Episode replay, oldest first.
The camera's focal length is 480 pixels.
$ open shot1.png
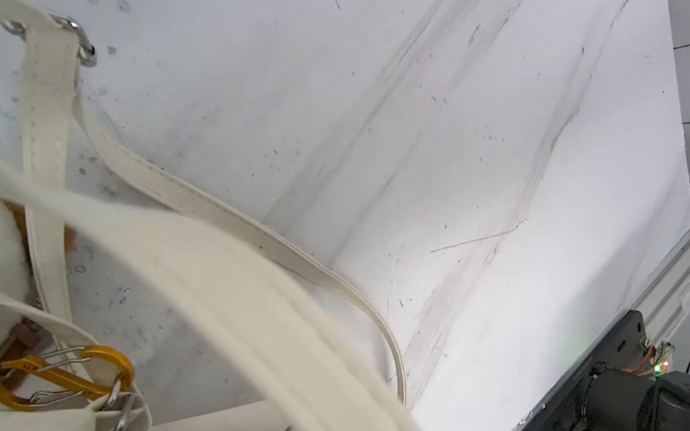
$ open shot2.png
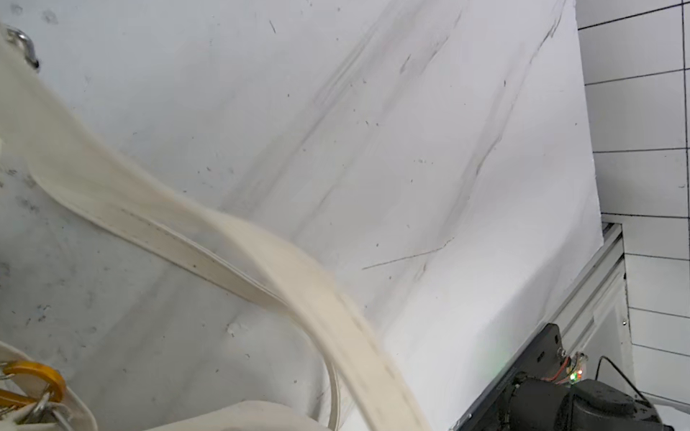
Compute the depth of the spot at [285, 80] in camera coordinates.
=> roughly 30.0 cm
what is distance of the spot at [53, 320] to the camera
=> roughly 23.1 cm
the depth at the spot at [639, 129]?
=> roughly 53.5 cm
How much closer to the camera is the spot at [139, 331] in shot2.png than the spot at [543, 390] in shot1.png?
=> 13.3 cm
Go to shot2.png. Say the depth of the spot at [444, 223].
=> roughly 38.9 cm
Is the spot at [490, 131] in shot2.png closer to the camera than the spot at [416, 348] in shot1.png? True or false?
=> false
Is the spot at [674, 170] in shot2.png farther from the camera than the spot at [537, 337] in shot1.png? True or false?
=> true
